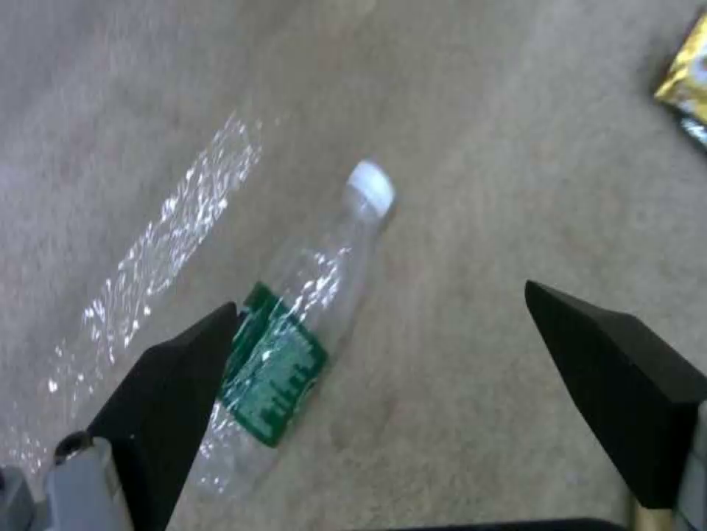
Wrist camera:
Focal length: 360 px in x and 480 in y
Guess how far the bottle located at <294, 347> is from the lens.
7.9 inches.
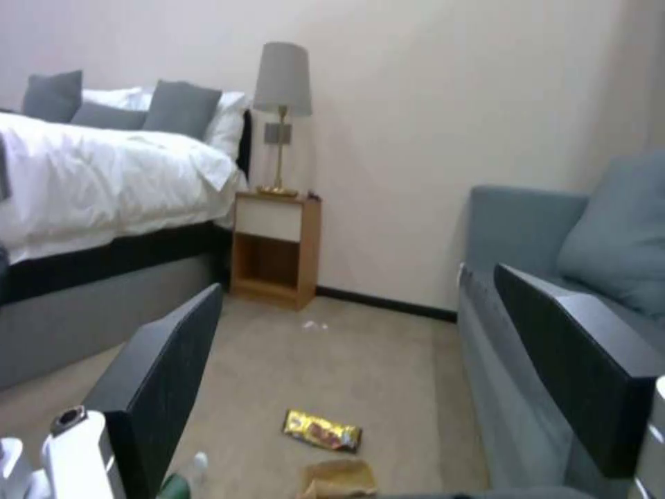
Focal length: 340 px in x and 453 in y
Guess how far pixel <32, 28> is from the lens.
96.9 inches.
